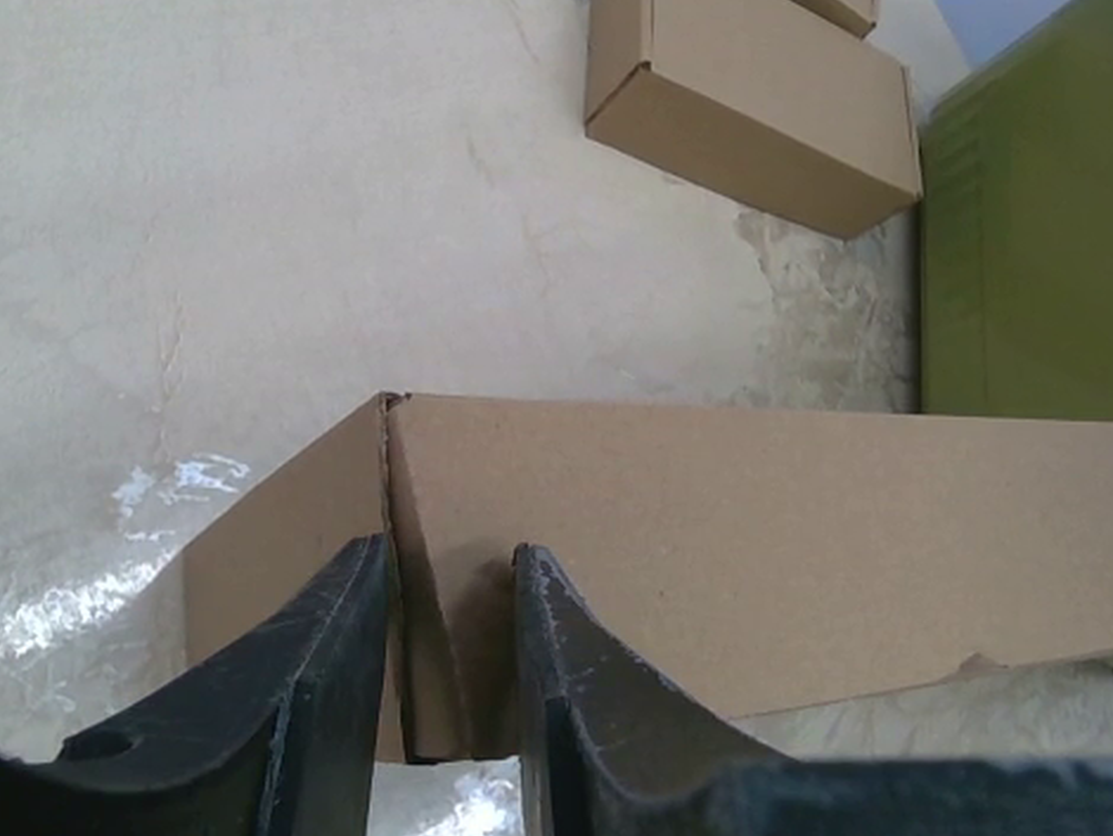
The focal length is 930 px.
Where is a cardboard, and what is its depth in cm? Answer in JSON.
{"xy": [723, 84], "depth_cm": 43.6}
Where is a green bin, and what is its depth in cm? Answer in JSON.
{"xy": [1069, 266], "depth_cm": 42.7}
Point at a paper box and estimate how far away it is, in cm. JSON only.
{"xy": [792, 557], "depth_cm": 17.8}
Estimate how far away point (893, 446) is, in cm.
20.5
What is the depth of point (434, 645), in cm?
14.3
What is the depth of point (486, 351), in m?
0.389
